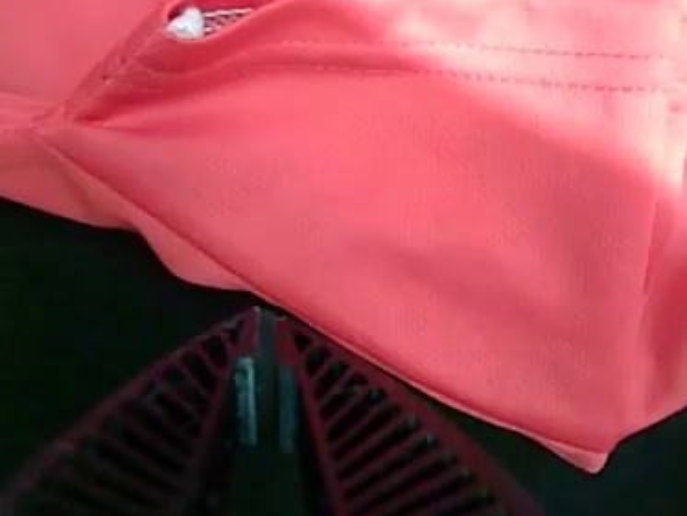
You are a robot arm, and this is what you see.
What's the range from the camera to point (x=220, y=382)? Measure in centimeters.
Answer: Around 11.3 centimeters
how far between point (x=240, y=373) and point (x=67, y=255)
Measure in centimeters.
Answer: Around 10.7 centimeters
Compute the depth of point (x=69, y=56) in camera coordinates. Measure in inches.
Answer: Around 6.5 inches
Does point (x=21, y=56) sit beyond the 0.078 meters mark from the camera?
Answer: Yes
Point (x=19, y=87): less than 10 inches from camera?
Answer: Yes
